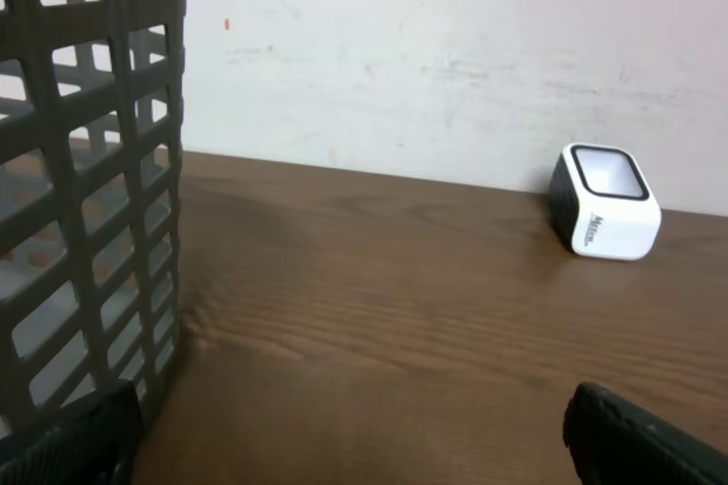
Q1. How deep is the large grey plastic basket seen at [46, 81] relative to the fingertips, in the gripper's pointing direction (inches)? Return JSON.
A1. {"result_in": 2.2}

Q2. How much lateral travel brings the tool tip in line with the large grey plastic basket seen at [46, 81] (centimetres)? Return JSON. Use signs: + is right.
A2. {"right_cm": -8.1}

